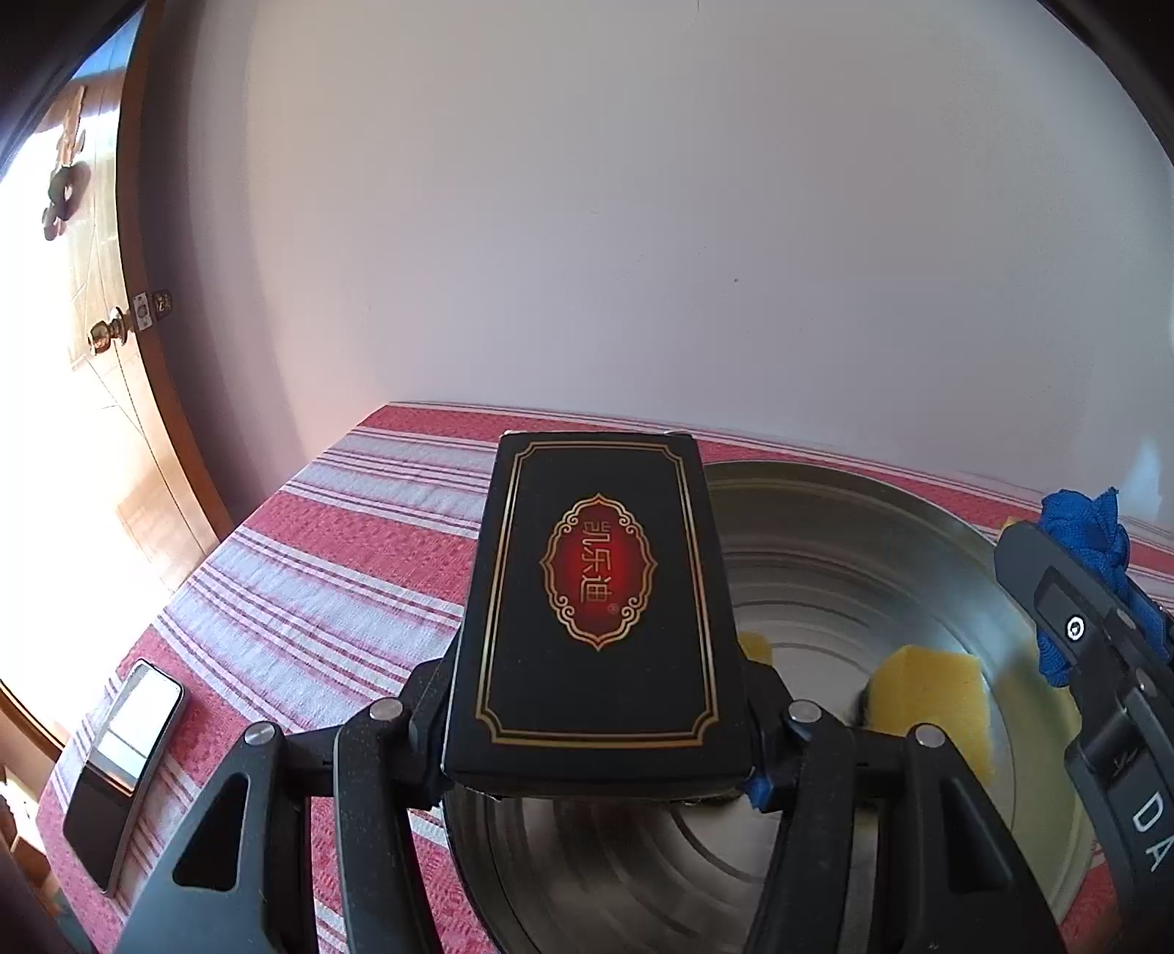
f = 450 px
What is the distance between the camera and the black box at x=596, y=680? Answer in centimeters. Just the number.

7.6

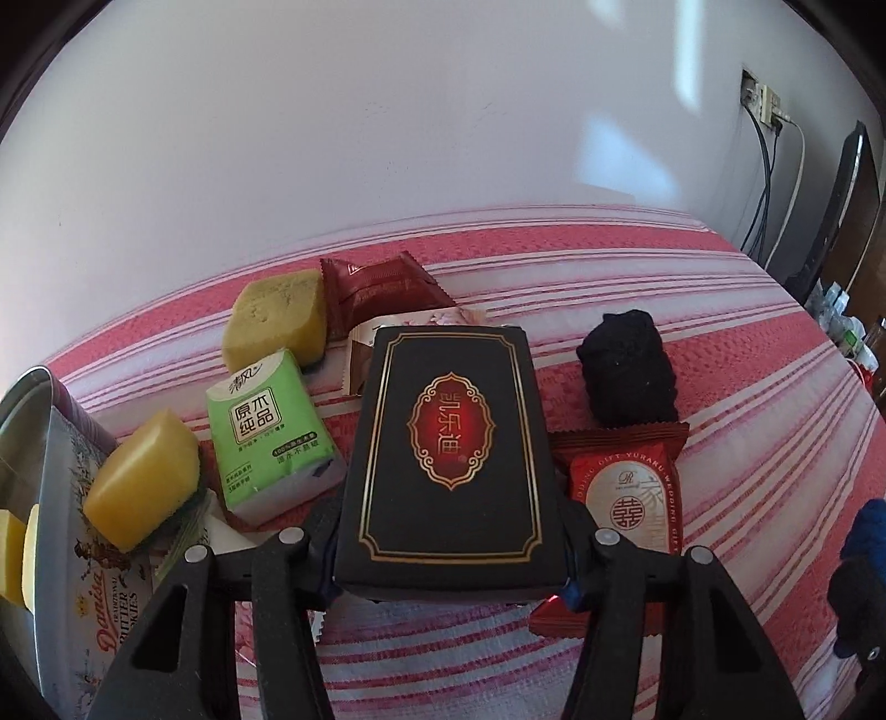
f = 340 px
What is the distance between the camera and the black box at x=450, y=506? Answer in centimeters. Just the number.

8.0

